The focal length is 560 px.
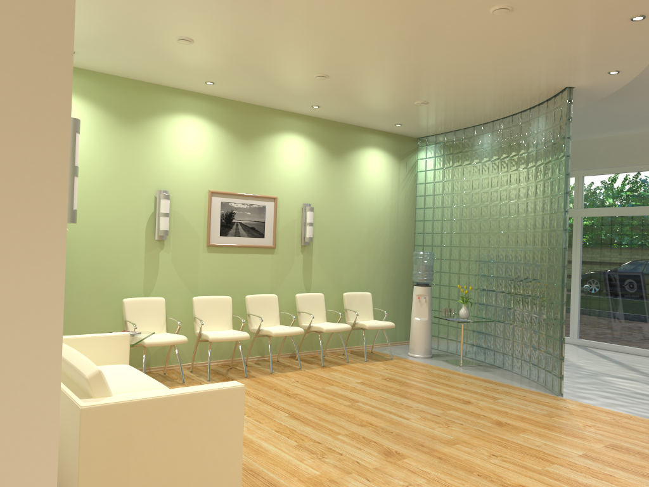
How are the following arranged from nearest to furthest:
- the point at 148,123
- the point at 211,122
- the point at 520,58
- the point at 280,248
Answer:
the point at 520,58, the point at 148,123, the point at 211,122, the point at 280,248

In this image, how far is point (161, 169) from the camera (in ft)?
21.6

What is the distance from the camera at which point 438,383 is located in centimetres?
648

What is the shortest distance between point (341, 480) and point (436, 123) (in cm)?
565

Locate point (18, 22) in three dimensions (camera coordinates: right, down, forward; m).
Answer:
(-1.12, -0.81, 2.05)

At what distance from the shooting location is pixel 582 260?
964 centimetres

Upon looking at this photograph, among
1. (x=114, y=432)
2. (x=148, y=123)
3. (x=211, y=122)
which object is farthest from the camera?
(x=211, y=122)

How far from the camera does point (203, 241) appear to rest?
6922 mm

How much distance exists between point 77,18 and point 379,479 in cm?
430

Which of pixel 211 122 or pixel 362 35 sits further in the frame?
pixel 211 122

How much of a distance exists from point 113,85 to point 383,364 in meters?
4.72

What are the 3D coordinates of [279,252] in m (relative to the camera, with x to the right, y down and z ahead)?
(-0.61, 0.12, 7.60)

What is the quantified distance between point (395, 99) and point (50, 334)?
549 centimetres

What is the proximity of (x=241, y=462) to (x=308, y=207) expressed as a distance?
491 cm

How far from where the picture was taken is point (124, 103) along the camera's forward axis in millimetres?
6323

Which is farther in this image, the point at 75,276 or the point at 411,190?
the point at 411,190

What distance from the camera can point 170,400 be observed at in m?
2.87

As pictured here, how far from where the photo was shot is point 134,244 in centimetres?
641

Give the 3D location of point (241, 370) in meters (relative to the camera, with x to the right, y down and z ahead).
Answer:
(-1.01, 1.53, 6.81)

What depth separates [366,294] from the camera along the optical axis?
826 cm

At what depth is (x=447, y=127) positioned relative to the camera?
27.1 feet

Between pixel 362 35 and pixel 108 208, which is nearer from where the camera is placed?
pixel 362 35

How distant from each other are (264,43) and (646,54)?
11.3 ft
